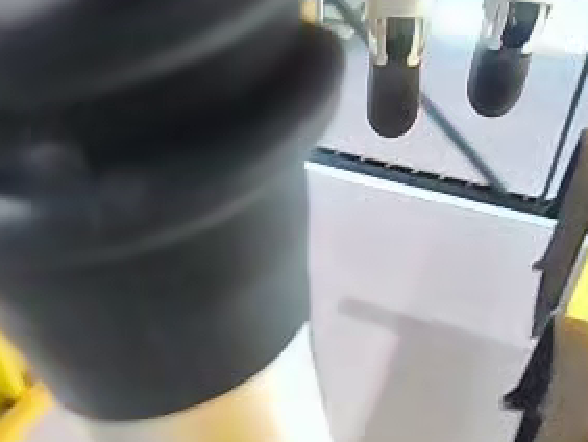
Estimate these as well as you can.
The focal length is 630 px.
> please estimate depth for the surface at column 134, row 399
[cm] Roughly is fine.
approximately 6 cm
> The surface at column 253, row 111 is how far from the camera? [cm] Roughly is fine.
approximately 5 cm
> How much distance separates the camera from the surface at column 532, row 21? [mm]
approximately 154 mm
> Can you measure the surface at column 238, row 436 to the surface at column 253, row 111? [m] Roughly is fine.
approximately 0.04 m
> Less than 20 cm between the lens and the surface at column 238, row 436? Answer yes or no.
yes
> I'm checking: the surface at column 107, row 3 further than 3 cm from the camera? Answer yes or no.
yes
